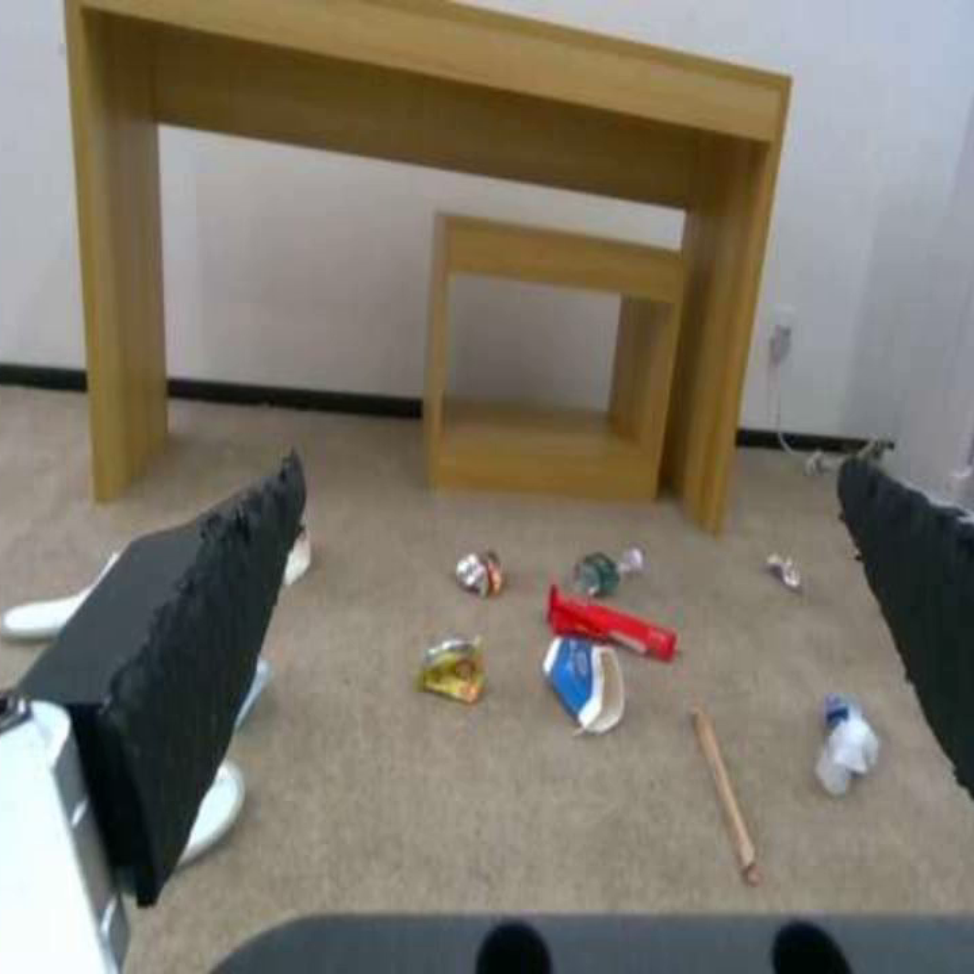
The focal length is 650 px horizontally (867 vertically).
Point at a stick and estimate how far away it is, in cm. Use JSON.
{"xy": [739, 833], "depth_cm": 75.9}
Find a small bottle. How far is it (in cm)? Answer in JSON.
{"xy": [599, 576], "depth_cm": 118.9}
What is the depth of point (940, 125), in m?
2.060
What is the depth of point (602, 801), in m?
0.793
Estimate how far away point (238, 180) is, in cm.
172.2
